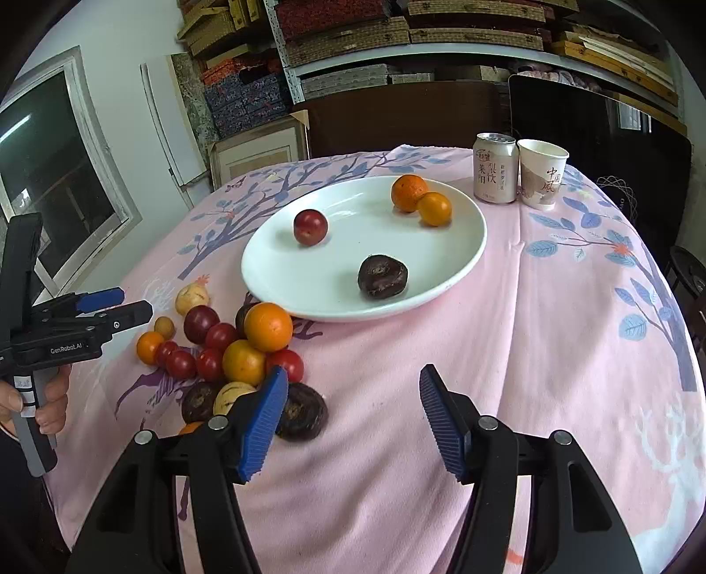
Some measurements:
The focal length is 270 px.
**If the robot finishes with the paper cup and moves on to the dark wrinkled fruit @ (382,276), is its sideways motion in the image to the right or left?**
Left

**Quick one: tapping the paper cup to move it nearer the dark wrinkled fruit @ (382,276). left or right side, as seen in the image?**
Right

